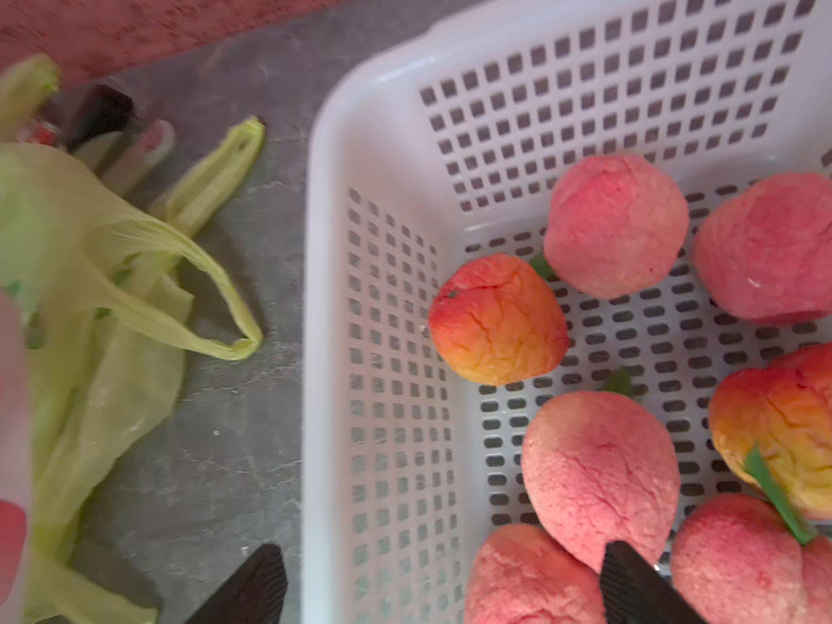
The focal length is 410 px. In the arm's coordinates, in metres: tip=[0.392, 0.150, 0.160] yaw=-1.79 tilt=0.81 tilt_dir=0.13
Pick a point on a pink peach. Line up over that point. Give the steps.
Pink peach: at (537, 612)
Spot straight below the gripper: (525, 510)
Error right in the picture ≈ 0.012 m
Error up in the picture ≈ -0.029 m
Picture right, in the arm's axes = (cos(yaw), sin(yaw)) = (cos(-1.79), sin(-1.79)) = (-0.217, -0.976)
Picture up, in the arm's axes = (-sin(yaw), cos(yaw)) = (0.976, -0.217)
Move = error right × picture right + error up × picture up = 0.012 × (-0.217, -0.976) + (-0.029) × (0.976, -0.217) = (-0.031, -0.005) m
New position = tip + move = (0.392, 0.150) + (-0.031, -0.005) = (0.361, 0.145) m
Distance to move = √((-0.031)² + (-0.005)²) = 0.031 m
Lined up before moving (within 0.02 m)? 0.031 ≥ 0.02, so no
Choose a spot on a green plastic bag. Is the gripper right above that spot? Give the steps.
Green plastic bag: at (68, 232)
Spot straight below the gripper: (525, 510)
Error right in the picture ≈ -0.308 m
Error up in the picture ≈ 0.168 m
Picture right, in the arm's axes = (cos(yaw), sin(yaw)) = (cos(-1.79), sin(-1.79)) = (-0.217, -0.976)
Picture up, in the arm's axes = (-sin(yaw), cos(yaw)) = (0.976, -0.217)
Move = error right × picture right + error up × picture up = -0.308 × (-0.217, -0.976) + 0.168 × (0.976, -0.217) = (0.231, 0.264) m
New position = tip + move = (0.392, 0.150) + (0.231, 0.264) = (0.623, 0.414) m
Distance to move = √(0.231² + 0.264²) = 0.351 m
Lined up (within 0.02 m)? 0.351 ≥ 0.02, so no
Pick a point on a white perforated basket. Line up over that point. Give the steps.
White perforated basket: at (322, 232)
Spot straight below the gripper: (525, 510)
Error right in the picture ≈ -0.068 m
Error up in the picture ≈ 0.112 m
Picture right, in the arm's axes = (cos(yaw), sin(yaw)) = (cos(-1.79), sin(-1.79)) = (-0.217, -0.976)
Picture up, in the arm's axes = (-sin(yaw), cos(yaw)) = (0.976, -0.217)
Move = error right × picture right + error up × picture up = -0.068 × (-0.217, -0.976) + 0.112 × (0.976, -0.217) = (0.124, 0.042) m
New position = tip + move = (0.392, 0.150) + (0.124, 0.042) = (0.516, 0.192) m
Distance to move = √(0.124² + 0.042²) = 0.131 m
Lined up before moving (within 0.02 m)? 0.131 ≥ 0.02, so no
